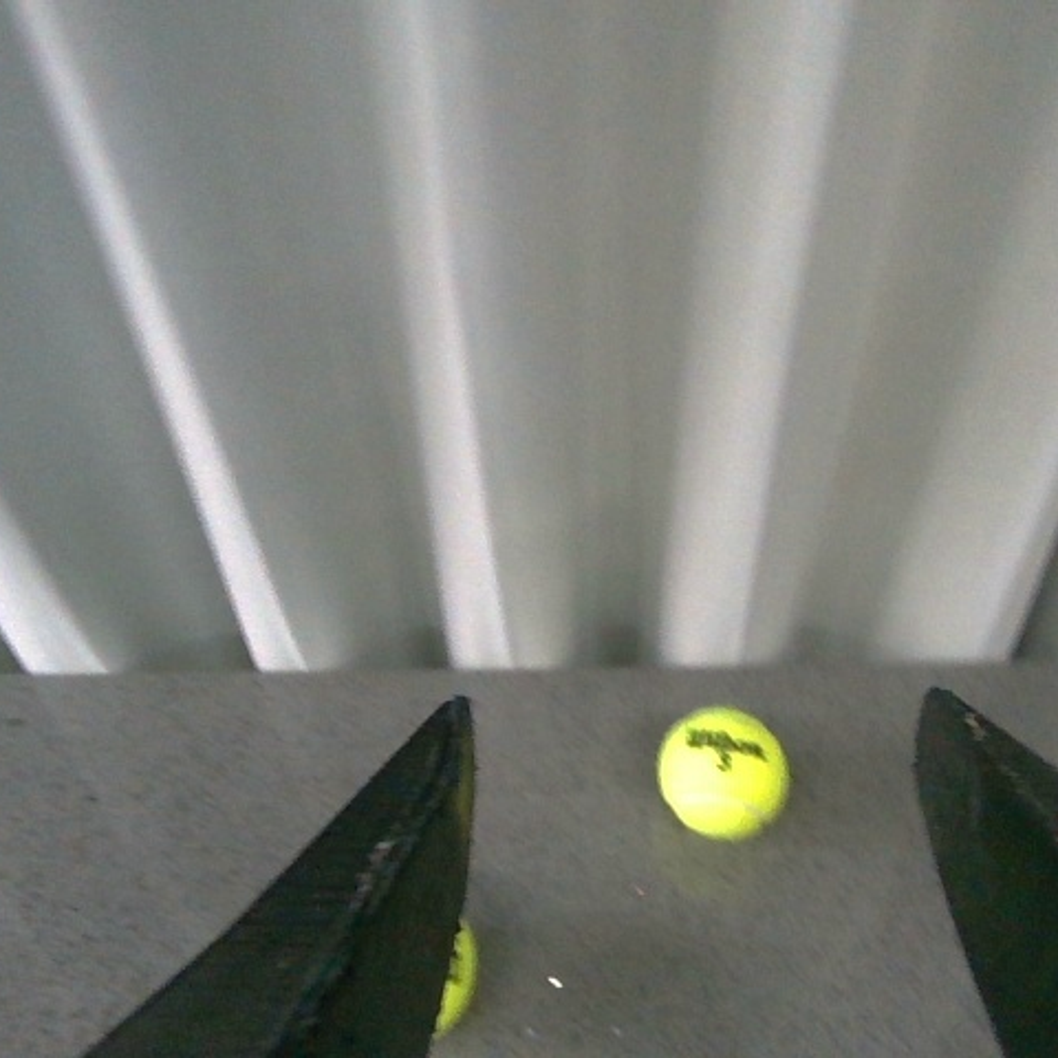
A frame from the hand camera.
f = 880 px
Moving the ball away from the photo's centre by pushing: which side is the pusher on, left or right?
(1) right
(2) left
2

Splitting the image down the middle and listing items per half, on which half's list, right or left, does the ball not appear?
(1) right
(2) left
2

